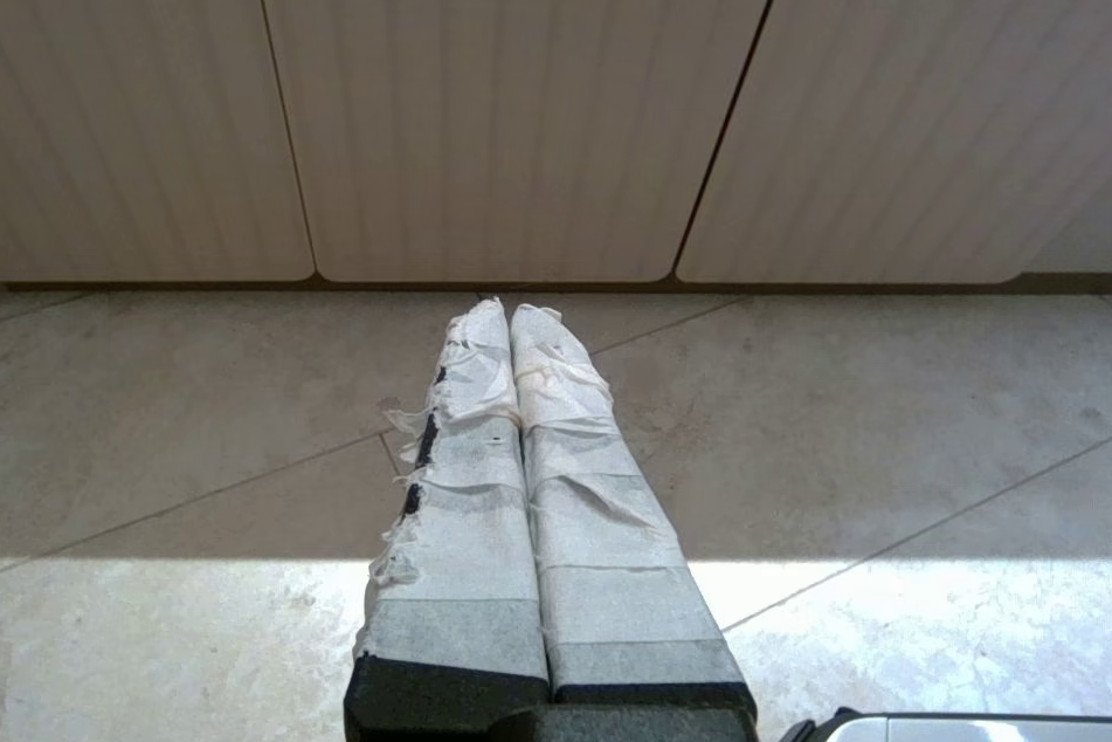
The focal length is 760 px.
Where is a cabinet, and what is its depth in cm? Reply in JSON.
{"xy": [502, 123], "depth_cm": 74.8}
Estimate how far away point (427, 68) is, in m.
0.695
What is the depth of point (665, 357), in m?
0.943
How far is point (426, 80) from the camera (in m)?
0.704
